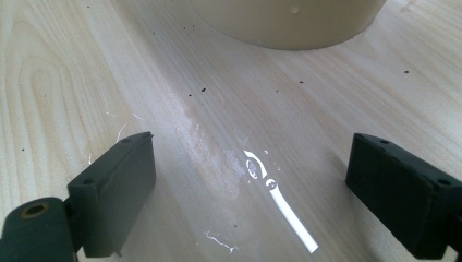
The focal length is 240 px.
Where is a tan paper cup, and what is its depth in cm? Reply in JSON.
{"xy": [275, 24], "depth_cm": 12.4}
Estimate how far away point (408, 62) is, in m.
0.134
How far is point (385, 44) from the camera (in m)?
0.141
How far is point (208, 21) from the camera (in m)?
0.148
